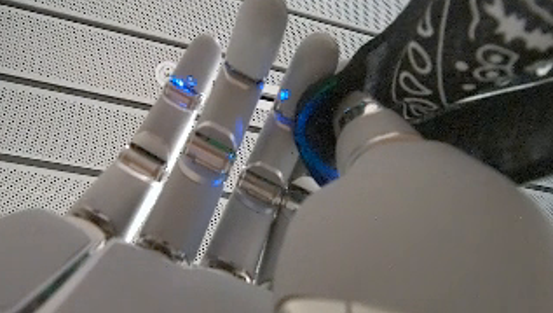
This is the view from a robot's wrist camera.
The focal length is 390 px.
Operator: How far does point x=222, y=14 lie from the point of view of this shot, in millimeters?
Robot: Approximately 1228 millimeters.
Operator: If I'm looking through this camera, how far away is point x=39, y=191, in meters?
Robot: Approximately 0.936 meters.
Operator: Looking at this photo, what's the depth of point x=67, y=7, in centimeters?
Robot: Approximately 107.1 centimeters.
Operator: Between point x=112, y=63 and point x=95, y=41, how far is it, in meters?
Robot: Approximately 0.078 meters.
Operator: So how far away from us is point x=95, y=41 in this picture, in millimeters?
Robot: Approximately 1076 millimeters.
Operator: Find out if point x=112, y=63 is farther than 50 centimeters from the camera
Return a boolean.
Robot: True
